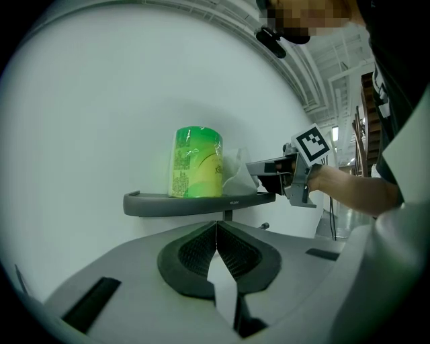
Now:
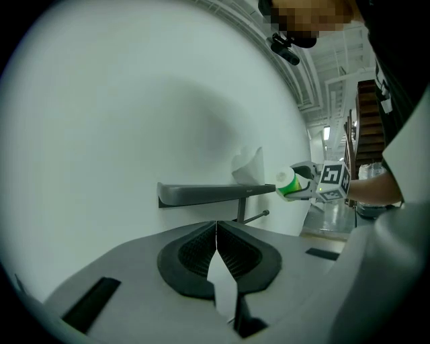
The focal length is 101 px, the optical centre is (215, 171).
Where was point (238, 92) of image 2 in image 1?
[235, 94]
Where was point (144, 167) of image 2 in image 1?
[128, 174]
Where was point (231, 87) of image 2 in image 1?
[226, 89]
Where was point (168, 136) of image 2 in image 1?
[155, 141]
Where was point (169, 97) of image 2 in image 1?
[157, 103]
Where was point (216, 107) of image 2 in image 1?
[208, 110]
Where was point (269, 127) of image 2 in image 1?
[272, 129]
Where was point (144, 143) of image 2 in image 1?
[130, 149]
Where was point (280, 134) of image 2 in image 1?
[285, 136]
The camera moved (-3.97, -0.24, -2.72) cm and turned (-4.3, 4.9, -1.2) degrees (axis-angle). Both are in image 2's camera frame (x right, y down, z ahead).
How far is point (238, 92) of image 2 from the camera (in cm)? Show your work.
Same point in image 1: (235, 94)
Lens distortion: too large to triangulate
Depth ≈ 34.4 cm
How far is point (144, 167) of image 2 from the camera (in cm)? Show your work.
Same point in image 1: (128, 174)
Lens distortion: too large to triangulate
Depth ≈ 16.8 cm
